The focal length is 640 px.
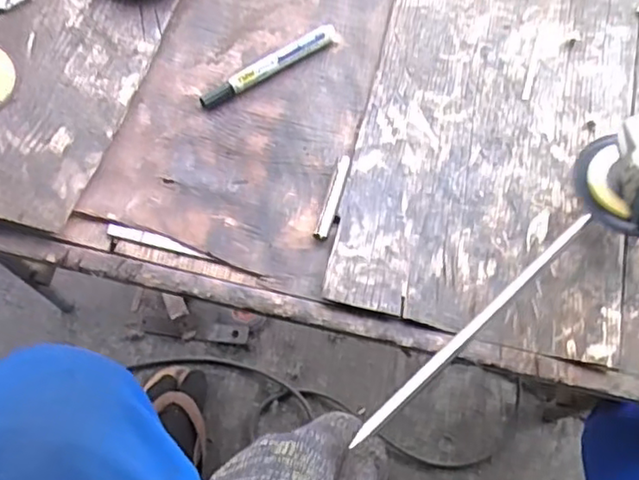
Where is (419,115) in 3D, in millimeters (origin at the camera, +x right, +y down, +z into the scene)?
(88, -110, 567)

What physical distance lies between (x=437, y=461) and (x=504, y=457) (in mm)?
89

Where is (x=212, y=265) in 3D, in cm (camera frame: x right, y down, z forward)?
(-8.6, 2.0, 51.7)

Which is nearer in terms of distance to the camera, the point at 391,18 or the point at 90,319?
the point at 391,18

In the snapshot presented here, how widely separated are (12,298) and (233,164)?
1.657ft

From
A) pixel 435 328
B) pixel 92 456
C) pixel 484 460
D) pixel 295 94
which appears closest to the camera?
pixel 92 456

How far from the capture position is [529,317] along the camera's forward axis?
50.8 cm

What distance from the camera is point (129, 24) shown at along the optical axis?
568 mm

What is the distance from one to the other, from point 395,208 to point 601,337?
0.619 feet

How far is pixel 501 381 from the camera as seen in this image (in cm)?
87.7

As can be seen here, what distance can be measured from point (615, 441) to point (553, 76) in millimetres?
371

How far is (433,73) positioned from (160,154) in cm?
25.3

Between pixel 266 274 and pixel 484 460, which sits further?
pixel 484 460

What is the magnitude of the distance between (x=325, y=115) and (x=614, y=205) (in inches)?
9.72

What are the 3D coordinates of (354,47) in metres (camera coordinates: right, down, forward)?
(0.032, -0.177, 0.589)

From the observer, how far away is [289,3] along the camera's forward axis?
0.600m

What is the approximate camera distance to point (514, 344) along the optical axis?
50.0cm

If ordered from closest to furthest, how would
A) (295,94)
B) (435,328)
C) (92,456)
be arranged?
(92,456), (435,328), (295,94)

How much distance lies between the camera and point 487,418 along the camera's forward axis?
853 millimetres

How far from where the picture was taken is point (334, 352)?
0.866m

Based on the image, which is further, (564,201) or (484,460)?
(484,460)

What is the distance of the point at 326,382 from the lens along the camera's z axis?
2.804 ft

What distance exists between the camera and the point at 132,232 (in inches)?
20.36
